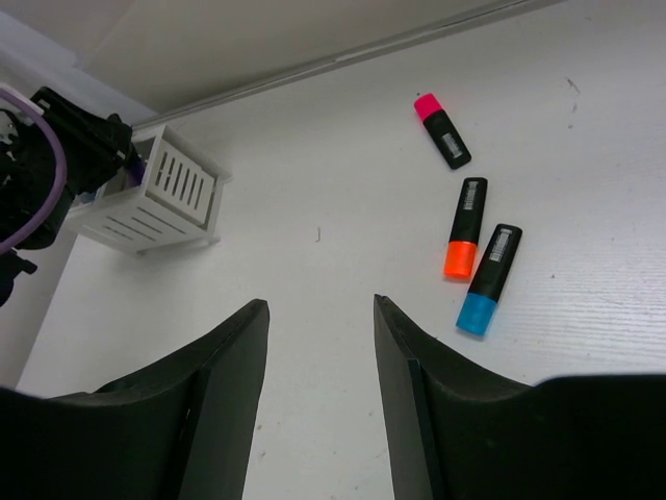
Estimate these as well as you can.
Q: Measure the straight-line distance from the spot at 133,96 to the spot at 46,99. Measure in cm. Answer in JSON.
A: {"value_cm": 51.9}
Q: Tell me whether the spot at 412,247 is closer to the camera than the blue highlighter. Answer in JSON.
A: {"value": false}
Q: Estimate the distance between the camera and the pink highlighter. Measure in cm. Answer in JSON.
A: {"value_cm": 44.6}
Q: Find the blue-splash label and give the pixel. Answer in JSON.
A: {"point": null}
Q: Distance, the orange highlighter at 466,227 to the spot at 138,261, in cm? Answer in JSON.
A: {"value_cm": 51.6}
